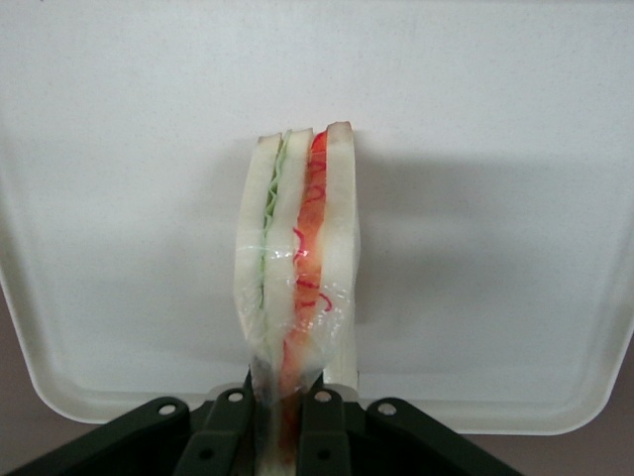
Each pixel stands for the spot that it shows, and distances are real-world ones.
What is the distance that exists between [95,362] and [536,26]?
1.065 ft

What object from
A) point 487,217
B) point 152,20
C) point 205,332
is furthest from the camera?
point 205,332

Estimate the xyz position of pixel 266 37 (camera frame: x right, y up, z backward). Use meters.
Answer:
(-0.026, 0.101, -0.187)

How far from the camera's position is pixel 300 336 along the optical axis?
13.4 cm

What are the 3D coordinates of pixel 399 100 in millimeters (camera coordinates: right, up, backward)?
(41, 73, -196)

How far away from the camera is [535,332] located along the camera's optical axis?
24.3 centimetres

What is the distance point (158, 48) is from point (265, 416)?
0.582 ft

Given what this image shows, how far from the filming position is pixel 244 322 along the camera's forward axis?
13.9cm

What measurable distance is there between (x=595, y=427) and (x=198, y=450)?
0.979 ft

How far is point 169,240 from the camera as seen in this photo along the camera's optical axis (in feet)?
0.741

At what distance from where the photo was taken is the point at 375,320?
0.793 ft

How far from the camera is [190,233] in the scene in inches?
8.82

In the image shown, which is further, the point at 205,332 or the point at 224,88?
the point at 205,332

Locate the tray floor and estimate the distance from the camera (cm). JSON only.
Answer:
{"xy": [476, 197], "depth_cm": 21.3}

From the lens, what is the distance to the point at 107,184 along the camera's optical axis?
21.5cm

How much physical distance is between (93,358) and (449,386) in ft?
0.792

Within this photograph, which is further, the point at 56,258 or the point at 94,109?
the point at 56,258

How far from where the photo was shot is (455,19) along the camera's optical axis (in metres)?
0.182
